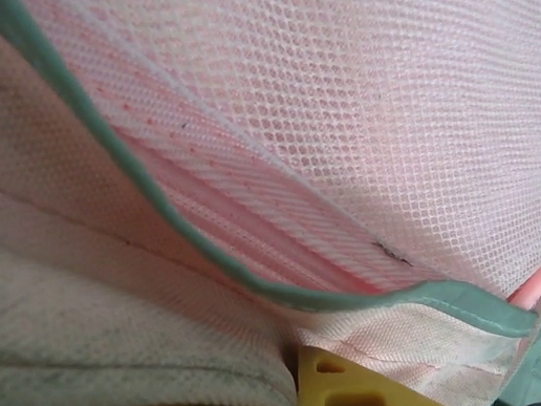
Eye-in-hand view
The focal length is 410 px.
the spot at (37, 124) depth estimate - 0.067 metres
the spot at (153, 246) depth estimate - 0.076 metres
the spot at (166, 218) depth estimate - 0.075 metres
